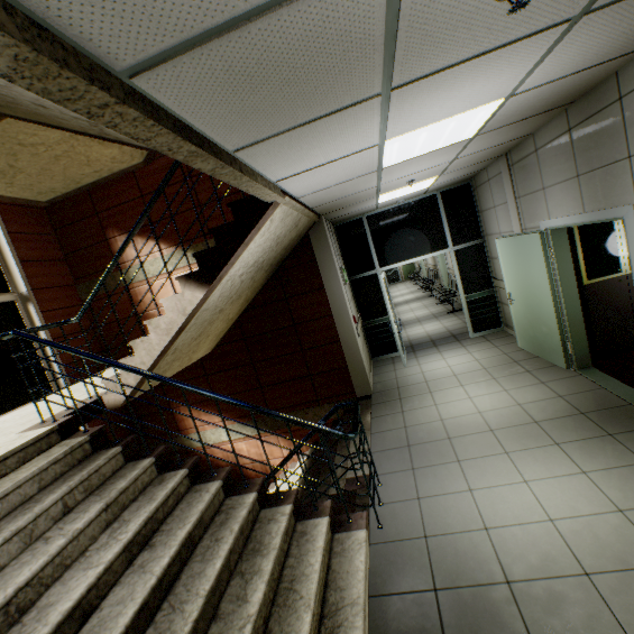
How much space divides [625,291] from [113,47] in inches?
249

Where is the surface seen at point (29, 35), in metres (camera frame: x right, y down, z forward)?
(-0.75, -0.73, 0.94)

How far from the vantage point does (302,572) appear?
8.60 feet

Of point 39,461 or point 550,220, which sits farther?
point 550,220

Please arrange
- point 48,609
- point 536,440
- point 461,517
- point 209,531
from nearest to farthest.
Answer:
point 48,609 → point 209,531 → point 461,517 → point 536,440

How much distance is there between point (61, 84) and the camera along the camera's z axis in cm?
110

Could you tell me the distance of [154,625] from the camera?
6.95 feet

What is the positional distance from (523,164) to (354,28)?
15.5 feet

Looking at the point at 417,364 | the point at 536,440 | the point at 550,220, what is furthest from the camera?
the point at 417,364

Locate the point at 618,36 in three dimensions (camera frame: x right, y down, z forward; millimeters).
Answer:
(1888, -1753, 2296)

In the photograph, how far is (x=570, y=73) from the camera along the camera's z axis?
2.72m

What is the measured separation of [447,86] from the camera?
2.26 meters

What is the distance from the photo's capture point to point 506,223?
626 centimetres

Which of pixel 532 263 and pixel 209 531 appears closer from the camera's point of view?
pixel 209 531

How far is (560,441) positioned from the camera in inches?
148

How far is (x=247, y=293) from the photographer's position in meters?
5.65

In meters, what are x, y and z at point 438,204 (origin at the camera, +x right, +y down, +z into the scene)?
(2.56, -2.37, 7.68)

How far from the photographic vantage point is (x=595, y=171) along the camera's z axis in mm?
3645

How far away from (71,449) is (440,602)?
3.24 metres

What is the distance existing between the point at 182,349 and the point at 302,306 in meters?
2.37

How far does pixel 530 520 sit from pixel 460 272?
575 centimetres

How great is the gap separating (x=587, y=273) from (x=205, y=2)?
578 cm

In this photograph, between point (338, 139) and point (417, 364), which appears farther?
point (417, 364)
